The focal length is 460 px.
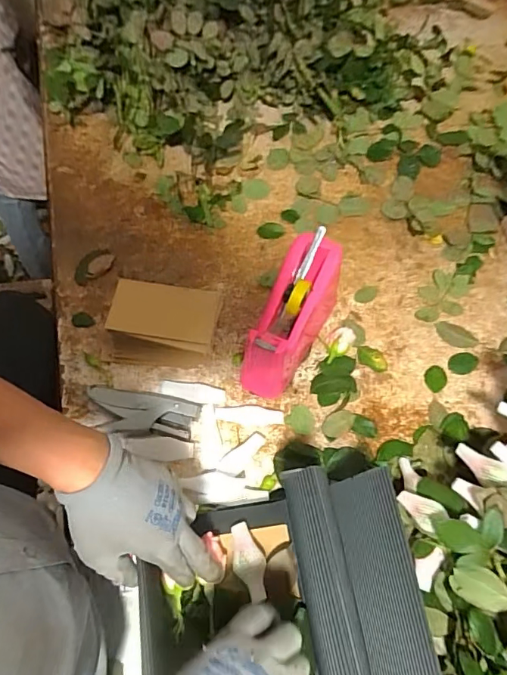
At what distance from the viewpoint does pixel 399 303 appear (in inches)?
27.78

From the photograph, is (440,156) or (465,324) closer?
(465,324)

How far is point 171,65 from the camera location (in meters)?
0.82

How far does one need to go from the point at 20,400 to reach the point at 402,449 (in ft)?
1.49

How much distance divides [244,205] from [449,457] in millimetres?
494

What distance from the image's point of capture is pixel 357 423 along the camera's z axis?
0.61 m

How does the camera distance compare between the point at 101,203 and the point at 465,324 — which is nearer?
the point at 465,324

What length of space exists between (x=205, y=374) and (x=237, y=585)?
29.3 centimetres

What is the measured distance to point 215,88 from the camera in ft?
3.01

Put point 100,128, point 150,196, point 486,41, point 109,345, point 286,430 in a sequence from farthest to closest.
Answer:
point 486,41 > point 100,128 > point 150,196 > point 109,345 > point 286,430

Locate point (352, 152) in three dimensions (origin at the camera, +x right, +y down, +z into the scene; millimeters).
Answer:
(163, -294, 827)

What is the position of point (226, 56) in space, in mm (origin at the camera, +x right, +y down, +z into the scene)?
(-43, -439, 830)

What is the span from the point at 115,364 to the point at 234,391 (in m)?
0.17

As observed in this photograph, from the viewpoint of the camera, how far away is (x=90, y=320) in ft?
2.24

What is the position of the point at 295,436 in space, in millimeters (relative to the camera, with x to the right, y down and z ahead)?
(56, 135, 595)

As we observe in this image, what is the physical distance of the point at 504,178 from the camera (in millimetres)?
814

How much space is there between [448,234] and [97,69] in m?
0.62

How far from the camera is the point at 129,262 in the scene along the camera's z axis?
0.75 meters

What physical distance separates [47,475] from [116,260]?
1.546ft

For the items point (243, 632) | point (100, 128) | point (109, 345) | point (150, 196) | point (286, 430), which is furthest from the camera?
point (100, 128)

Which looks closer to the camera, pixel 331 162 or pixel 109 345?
pixel 109 345

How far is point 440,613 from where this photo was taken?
1.498 ft

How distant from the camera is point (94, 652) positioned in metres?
0.36
